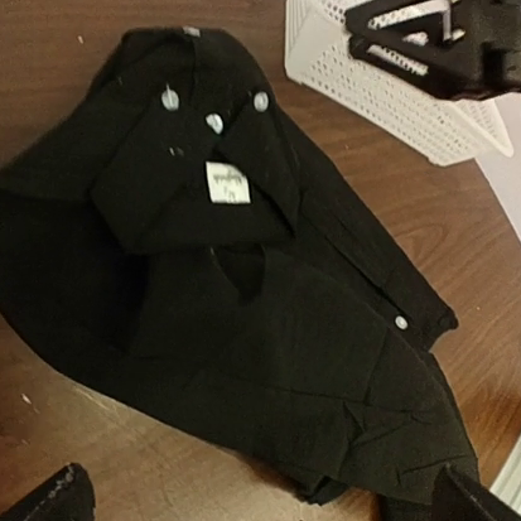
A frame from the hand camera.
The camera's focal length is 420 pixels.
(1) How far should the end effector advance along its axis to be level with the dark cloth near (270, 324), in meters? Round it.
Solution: Around 0.17 metres forward.
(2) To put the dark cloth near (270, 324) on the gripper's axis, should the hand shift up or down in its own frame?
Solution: Move the gripper down.
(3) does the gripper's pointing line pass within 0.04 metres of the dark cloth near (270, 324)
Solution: No.
